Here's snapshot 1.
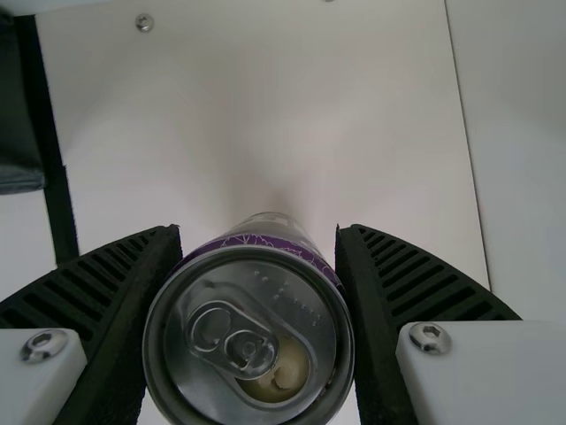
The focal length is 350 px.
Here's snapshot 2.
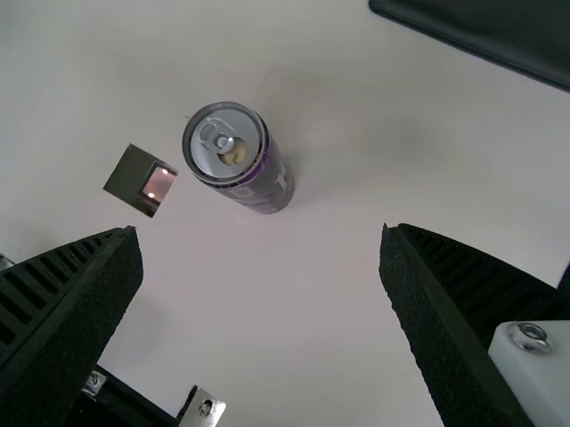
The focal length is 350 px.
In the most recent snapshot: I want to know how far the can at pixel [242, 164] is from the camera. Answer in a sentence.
Along the camera's viewing axis, the can at pixel [242, 164] is 222mm out.
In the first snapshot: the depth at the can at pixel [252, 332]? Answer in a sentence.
The camera depth at the can at pixel [252, 332] is 83mm.
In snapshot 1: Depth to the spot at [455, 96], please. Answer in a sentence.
The camera is separated from the spot at [455, 96] by 251mm.
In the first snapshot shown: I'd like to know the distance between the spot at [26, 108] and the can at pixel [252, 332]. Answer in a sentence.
Measured in 3D, the distance from the spot at [26, 108] to the can at pixel [252, 332] is 256mm.
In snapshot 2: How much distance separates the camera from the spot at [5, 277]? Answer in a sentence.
The camera is separated from the spot at [5, 277] by 82mm.
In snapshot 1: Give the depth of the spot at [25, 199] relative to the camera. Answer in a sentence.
From where the picture was taken, the spot at [25, 199] is about 253mm away.
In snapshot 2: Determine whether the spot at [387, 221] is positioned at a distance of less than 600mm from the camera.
yep
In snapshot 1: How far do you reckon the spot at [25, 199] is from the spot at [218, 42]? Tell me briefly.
Straight-line distance, the spot at [25, 199] to the spot at [218, 42]: 183mm.
